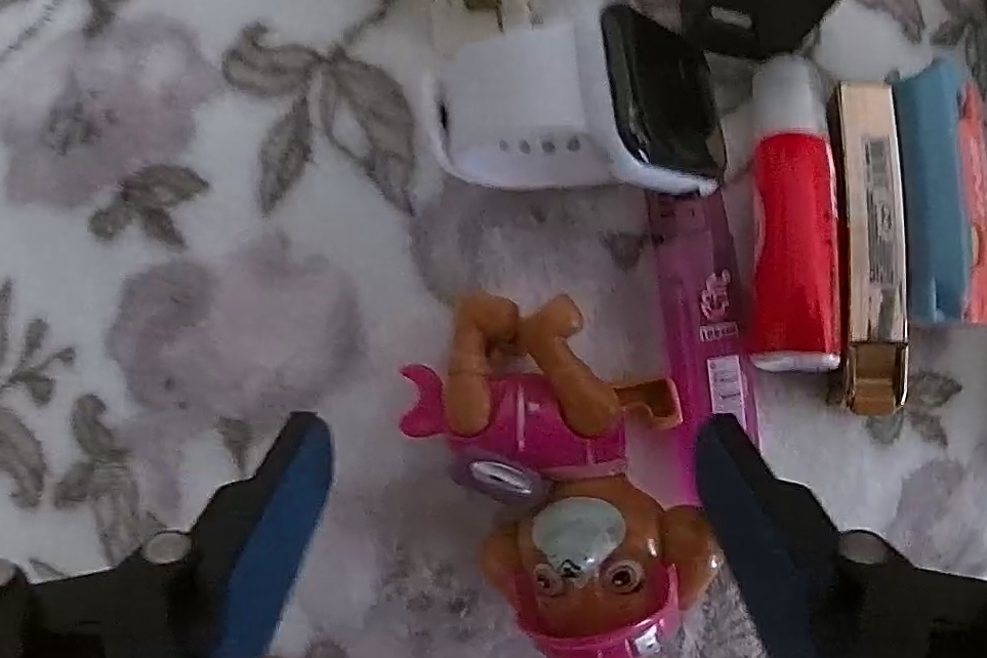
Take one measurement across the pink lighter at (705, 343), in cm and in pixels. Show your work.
Real span: about 1.7 cm
Opposite edges: (666, 348), (742, 339)
Span in the image = sqrt((742 - 666)^2 + (348 - 339)^2) = 77 px
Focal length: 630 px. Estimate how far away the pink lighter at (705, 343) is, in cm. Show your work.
Depth = focal length * real span / span in the image = 630 * 1.7 / 77 = 13.9 cm
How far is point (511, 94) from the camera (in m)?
0.10
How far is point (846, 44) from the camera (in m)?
0.15
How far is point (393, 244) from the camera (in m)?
0.14
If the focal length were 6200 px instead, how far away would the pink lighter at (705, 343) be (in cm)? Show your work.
Depth = focal length * real span / span in the image = 6200 * 1.7 / 77 = 136.9 cm
